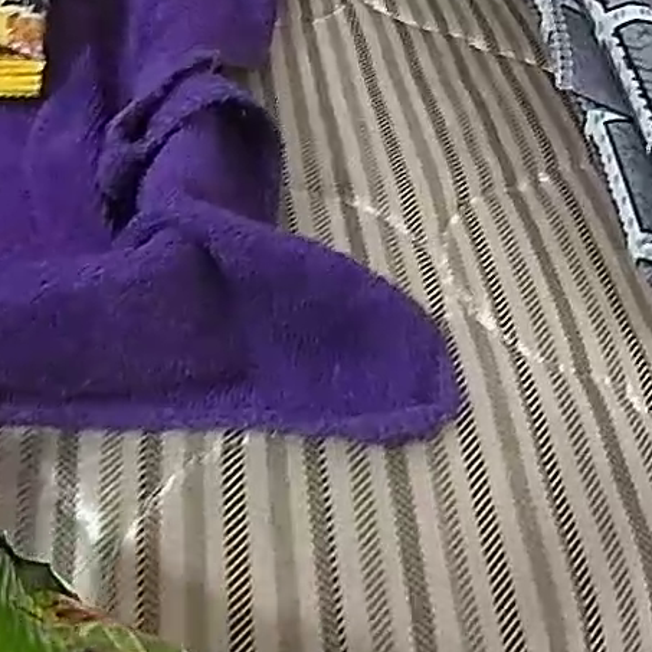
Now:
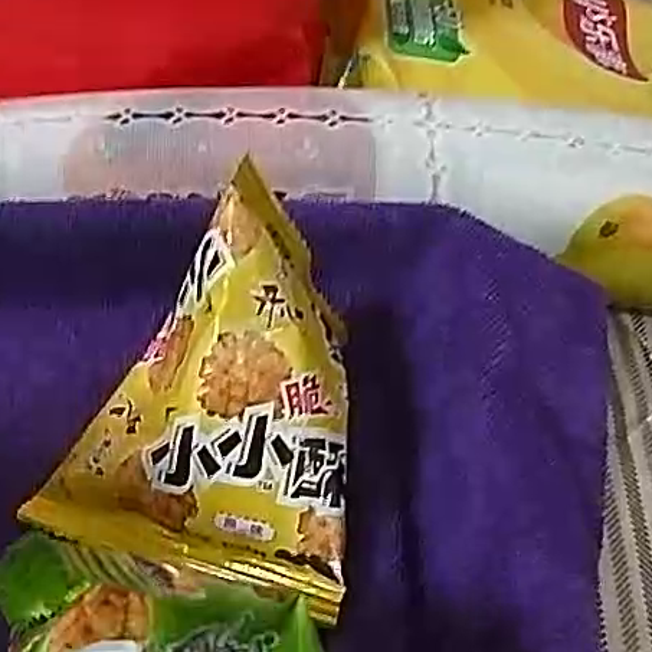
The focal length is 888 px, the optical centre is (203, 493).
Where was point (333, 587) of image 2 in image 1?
[35, 64]
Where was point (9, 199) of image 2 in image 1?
out of view
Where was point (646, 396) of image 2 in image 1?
[333, 0]
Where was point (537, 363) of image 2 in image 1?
out of view
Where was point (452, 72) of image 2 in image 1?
out of view
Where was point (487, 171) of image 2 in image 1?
out of view
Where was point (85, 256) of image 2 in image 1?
out of view
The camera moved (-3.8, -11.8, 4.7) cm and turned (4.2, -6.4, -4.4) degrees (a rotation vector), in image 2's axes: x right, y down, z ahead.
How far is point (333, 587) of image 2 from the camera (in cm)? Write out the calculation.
Same point in image 1: (35, 64)
Lens distortion: too large to triangulate
Depth by eye ≈ 17.5 cm
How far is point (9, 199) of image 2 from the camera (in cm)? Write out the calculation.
Same point in image 1: out of view, so can't triangulate
Depth by eye ≈ 23.0 cm
